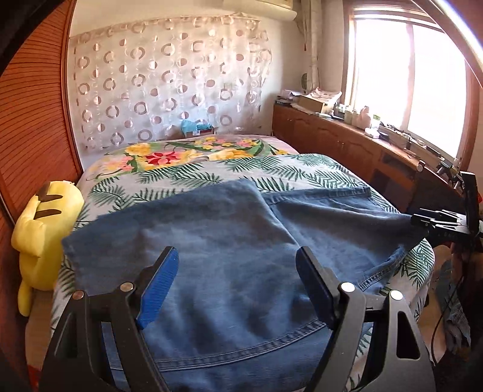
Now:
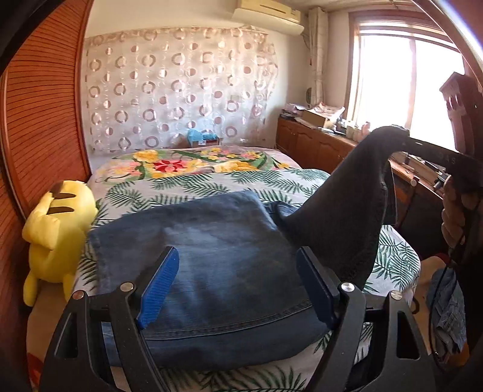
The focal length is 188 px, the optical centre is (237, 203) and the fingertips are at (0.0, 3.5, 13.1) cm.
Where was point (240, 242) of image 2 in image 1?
[236, 243]
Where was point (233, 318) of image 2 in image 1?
[230, 345]
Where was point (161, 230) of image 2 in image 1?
[139, 233]
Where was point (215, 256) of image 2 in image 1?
[206, 262]
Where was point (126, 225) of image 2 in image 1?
[102, 228]
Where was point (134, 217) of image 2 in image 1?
[112, 218]
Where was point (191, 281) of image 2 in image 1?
[176, 297]
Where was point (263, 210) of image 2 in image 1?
[263, 202]
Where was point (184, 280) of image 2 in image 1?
[168, 296]
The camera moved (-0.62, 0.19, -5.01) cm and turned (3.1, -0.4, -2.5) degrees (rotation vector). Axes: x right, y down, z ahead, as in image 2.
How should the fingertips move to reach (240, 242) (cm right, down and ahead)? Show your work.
In image 1: (236, 243)
Lens distortion: small
Corrected for the turn = (236, 243) rotated by (-3.1, 0.4, 2.5) degrees = (235, 254)
Shift in y = 254 - 242 = 12 px
Pixels from centre = 254 - 203 = 51 px
Depth = (focal length * move down - pixels from centre * move ahead) / shift = (188 * 0.19 - 51 * (-5.01)) / 12 = (35.72 - (-255.51)) / 12 = 291.23 / 12 = 24.3 cm
Right of the camera: about 0.4 cm
Down from the camera: about 5.2 cm
Offset = (right, down, depth) - fingertips = (0.4, 5.2, 24.3) - (0.0, 3.5, 13.1) = (0.4, 1.7, 11.2) cm
Between the fingers? no
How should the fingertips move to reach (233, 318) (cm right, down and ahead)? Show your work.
In image 1: (230, 345)
Lens distortion: too large to triangulate
Depth: about 15.6 cm
Right of the camera: about -0.3 cm
Down from the camera: about 11.1 cm
Offset = (right, down, depth) - fingertips = (-0.3, 11.1, 15.6) - (0.0, 3.5, 13.1) = (-0.3, 7.6, 2.5) cm
Between the fingers? no
